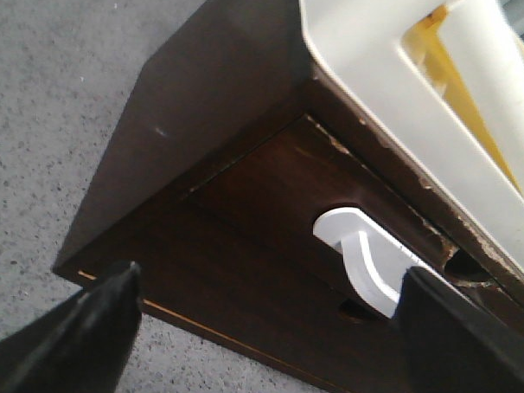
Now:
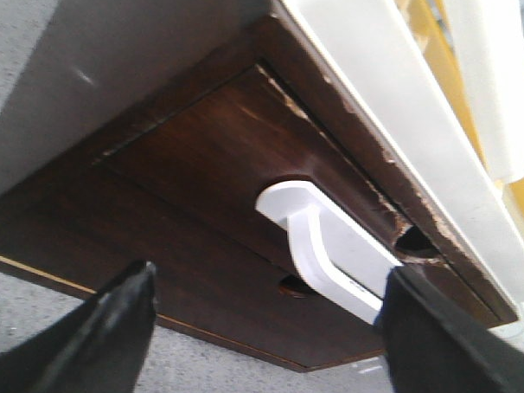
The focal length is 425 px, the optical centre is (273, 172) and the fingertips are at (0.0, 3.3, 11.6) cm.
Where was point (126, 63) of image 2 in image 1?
[200, 121]
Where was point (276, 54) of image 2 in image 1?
[319, 105]
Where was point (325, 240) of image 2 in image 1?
[376, 261]
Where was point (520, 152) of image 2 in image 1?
out of view
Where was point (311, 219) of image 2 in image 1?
[362, 241]
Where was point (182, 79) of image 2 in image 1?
[249, 128]
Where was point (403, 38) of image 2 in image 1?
[422, 85]
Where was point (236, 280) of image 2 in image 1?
[299, 304]
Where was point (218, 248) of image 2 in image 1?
[282, 272]
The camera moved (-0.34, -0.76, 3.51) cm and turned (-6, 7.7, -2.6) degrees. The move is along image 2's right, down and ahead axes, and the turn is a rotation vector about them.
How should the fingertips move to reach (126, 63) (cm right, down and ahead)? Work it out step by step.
In image 1: (200, 121)
Lens distortion: small, but the parallax is too slight for a reliable depth
Estimated depth ~ 17.5 cm
Right of the camera = (x - centre x) * depth / focal length = (126 - 273) * 17.5 / 425 = -6.1 cm
Down from the camera = (y - centre y) * depth / focal length = (63 - 172) * 17.5 / 425 = -4.5 cm
From the fingertips = (right, down, depth) - fingertips = (-6.1, -4.5, 17.5) - (0.0, 3.3, 11.6) = (-6.1, -7.8, 5.9) cm
Between the fingers? no
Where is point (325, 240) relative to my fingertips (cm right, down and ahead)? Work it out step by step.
In image 1: (376, 261)
Lens distortion: small
Corrected for the turn = (376, 261) rotated by (6, -7.7, 2.6) degrees = (313, 217)
Shift in y = 217 - 240 = -23 px
Pixels from centre = 217 - 172 = 45 px
Depth = (focal length * move down - pixels from centre * move ahead) / shift = (425 * (-0.76) - 45 * 3.51) / (-23) = (-323 - 157.95) / (-23) = -480.95 / (-23) = 20.9 cm
Right of the camera = (x - centre x) * depth / focal length = (325 - 273) * 20.9 / 425 = 2.6 cm
Down from the camera = (y - centre y) * depth / focal length = (240 - 172) * 20.9 / 425 = 3.3 cm
From the fingertips = (right, down, depth) - fingertips = (2.6, 3.3, 20.9) - (0.0, 3.3, 11.6) = (2.6, 0.0, 9.3) cm
Between the fingers? no
